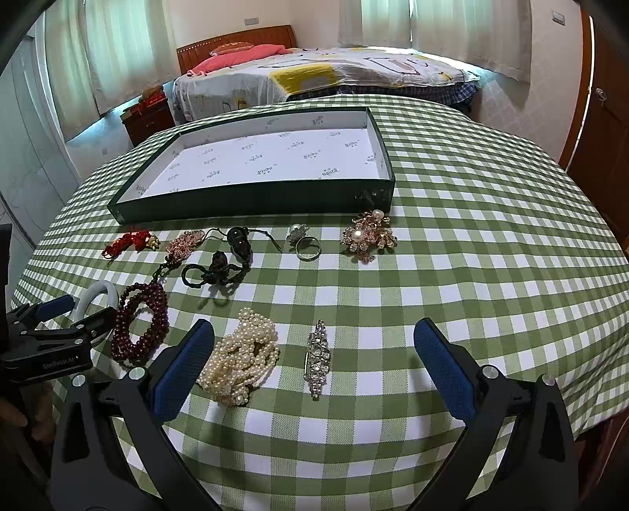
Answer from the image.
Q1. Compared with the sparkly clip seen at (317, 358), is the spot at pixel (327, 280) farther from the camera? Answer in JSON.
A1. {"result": true}

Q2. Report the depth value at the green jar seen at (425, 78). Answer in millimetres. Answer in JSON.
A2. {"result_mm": null}

